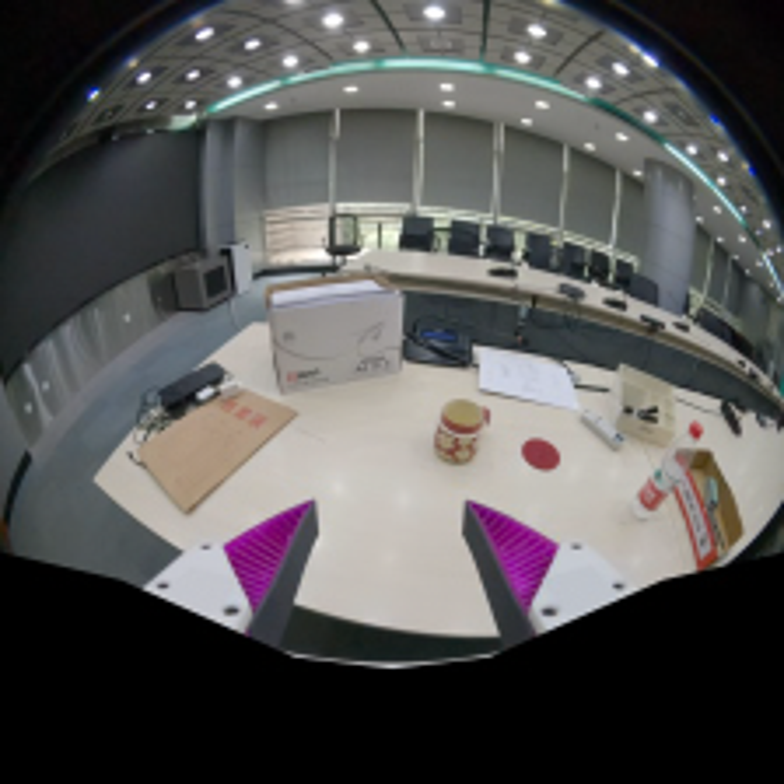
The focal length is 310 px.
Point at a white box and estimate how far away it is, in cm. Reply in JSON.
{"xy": [344, 334], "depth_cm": 68.4}
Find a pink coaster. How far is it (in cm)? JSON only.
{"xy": [537, 453], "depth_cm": 58.0}
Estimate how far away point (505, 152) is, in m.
3.68
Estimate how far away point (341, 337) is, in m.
0.68
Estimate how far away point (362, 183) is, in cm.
410.6
